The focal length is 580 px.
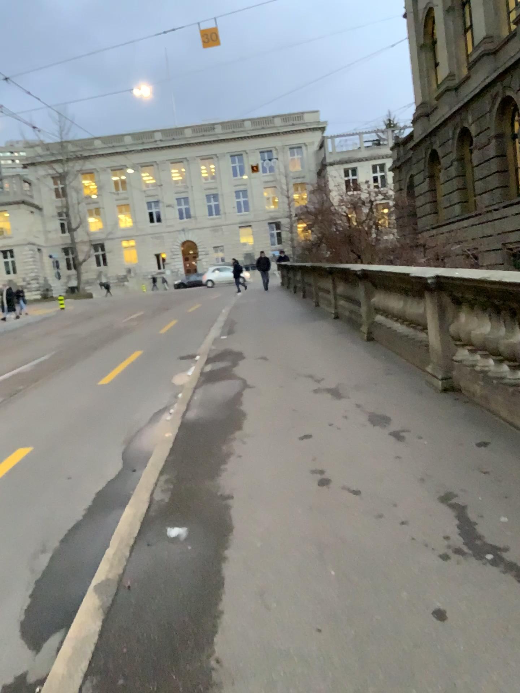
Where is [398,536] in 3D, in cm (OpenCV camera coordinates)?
(68, 96, 282)

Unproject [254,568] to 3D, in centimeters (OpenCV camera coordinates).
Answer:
(-2, 109, 274)

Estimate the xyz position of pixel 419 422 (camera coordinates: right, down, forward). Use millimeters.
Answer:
(1223, 634, 4402)

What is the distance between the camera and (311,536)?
296 cm

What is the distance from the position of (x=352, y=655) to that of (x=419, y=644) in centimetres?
25

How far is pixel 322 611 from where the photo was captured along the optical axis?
2.35 m

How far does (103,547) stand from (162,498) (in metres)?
0.51

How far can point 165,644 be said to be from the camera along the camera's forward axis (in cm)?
231

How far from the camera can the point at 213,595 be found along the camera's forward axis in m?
2.57

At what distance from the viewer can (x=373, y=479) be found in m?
3.51

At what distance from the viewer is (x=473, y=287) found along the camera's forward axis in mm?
4652

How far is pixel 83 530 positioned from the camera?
11.9 feet

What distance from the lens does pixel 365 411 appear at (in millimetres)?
4867

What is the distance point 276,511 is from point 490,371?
2.16 meters

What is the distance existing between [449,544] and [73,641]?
1.71 metres

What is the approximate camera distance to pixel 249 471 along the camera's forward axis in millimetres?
3963
